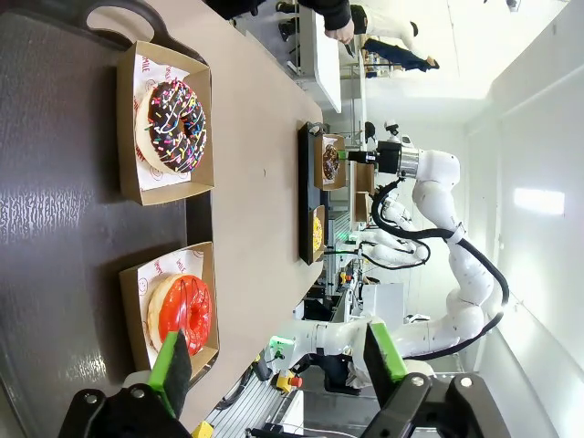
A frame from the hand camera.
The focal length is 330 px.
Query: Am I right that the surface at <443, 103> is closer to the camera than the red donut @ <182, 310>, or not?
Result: no
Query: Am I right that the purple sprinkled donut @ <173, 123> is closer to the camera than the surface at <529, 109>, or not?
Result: yes
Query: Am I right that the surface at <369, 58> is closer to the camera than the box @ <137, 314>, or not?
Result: no
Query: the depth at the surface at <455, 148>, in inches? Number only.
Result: 158.7
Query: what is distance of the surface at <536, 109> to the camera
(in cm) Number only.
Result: 212.3
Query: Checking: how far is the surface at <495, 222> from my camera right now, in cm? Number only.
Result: 317.6
